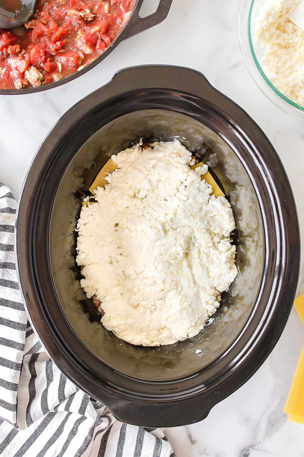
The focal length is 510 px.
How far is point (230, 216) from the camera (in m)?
0.57
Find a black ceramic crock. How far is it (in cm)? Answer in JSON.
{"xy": [253, 238], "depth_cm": 54.8}
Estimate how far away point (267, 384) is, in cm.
62.6
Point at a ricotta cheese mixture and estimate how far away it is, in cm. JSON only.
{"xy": [155, 246], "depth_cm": 55.7}
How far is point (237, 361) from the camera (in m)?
0.52
